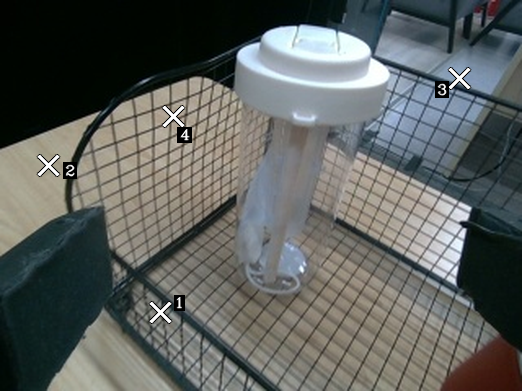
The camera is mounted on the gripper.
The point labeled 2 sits 0.371 m from the camera.
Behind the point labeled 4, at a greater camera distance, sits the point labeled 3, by 1.952 m.
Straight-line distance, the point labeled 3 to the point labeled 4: 2.535 m.
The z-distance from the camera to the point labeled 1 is 0.265 m.
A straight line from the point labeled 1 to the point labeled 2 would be 0.220 m long.
